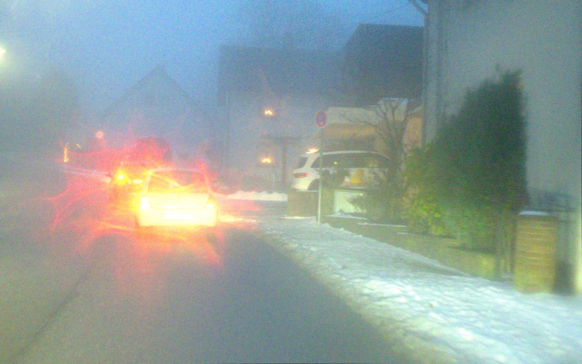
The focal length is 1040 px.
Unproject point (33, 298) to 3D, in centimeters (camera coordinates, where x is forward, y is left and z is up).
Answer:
(1160, 286, -133)

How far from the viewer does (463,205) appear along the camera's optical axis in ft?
48.7

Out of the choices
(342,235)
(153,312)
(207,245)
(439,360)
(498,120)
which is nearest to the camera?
(439,360)

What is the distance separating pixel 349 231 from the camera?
72.8ft

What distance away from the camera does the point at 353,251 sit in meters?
17.3

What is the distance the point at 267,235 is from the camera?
21637mm

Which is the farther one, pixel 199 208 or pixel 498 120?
pixel 199 208

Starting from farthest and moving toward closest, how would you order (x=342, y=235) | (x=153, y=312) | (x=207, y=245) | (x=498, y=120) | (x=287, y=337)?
1. (x=342, y=235)
2. (x=207, y=245)
3. (x=498, y=120)
4. (x=153, y=312)
5. (x=287, y=337)

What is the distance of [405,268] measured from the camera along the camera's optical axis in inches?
555

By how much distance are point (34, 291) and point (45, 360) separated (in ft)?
13.6

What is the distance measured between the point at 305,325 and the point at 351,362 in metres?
1.72

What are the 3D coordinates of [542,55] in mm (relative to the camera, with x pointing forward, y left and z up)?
(17243, -4210, 2030)

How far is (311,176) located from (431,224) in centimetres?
1264

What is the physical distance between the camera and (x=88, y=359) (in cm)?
807

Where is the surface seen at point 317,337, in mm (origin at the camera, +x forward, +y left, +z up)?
(9241, -252, -1408)

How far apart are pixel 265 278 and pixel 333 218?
1130 cm

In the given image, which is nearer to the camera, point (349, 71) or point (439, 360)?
point (439, 360)

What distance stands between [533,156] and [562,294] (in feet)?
12.3

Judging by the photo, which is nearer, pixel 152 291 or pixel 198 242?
pixel 152 291

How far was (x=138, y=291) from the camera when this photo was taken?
12.3 metres

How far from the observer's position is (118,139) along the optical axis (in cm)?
7273

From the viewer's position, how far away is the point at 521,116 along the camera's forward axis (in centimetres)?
1462

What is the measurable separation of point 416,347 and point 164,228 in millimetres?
11817
